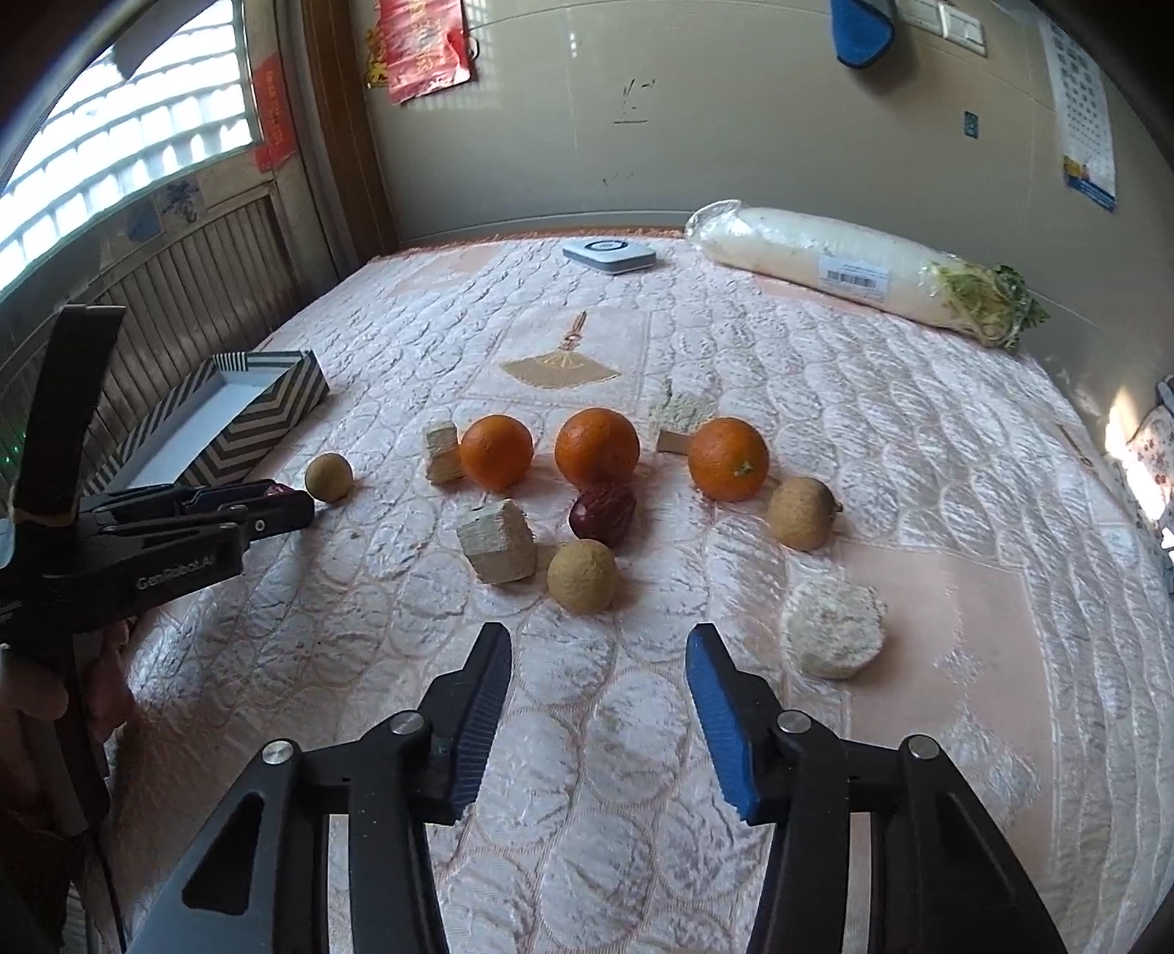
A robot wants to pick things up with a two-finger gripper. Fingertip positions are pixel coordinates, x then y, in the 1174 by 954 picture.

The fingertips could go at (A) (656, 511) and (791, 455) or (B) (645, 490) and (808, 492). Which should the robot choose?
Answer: A

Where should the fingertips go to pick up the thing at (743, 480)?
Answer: [[696, 424], [762, 544]]

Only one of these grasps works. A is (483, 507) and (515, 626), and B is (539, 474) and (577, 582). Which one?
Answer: A

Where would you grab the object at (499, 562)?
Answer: [[440, 562], [564, 543]]

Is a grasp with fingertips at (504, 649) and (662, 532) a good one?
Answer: Yes

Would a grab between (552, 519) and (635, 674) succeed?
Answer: No

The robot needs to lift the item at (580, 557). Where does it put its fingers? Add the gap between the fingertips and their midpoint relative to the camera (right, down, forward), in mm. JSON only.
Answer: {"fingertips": [[506, 642], [660, 536]], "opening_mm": 67, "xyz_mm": [-1, 22, 153]}

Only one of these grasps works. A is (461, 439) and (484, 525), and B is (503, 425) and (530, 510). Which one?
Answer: B

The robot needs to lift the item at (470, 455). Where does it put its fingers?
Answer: [[469, 522], [538, 425]]

